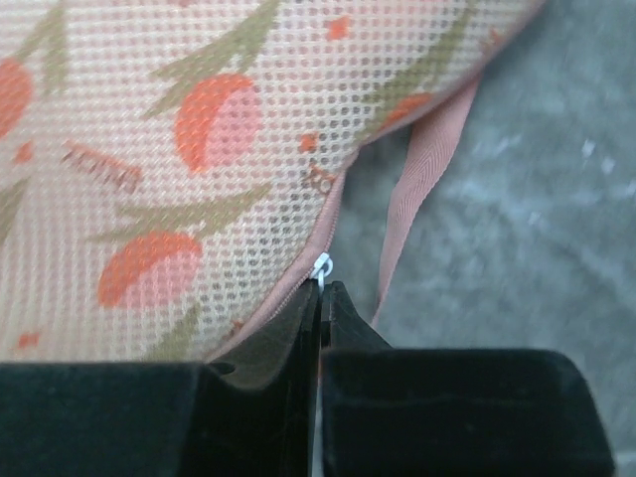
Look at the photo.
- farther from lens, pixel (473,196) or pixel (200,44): pixel (473,196)
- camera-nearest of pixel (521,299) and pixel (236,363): pixel (236,363)
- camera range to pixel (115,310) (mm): 127
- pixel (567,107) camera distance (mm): 162
